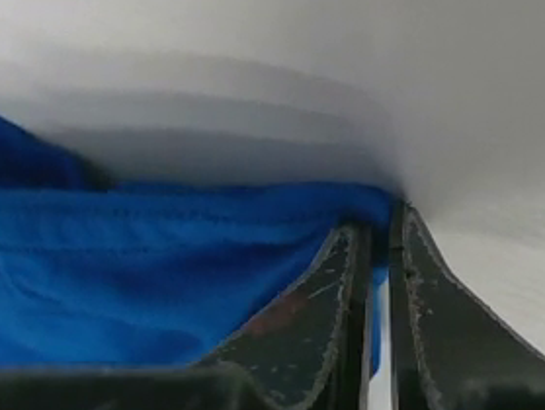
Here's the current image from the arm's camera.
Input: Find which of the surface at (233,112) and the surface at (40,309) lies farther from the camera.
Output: The surface at (40,309)
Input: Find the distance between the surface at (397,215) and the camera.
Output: Around 13.4 cm
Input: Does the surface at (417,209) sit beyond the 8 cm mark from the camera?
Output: Yes
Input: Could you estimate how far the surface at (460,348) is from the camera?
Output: Around 8.1 cm
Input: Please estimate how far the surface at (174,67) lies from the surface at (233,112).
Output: Around 1.4 cm
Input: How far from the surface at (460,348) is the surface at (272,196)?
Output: Around 8.2 cm
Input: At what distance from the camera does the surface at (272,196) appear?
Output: Around 15.8 cm
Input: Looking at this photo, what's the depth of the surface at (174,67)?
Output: Around 15.1 cm
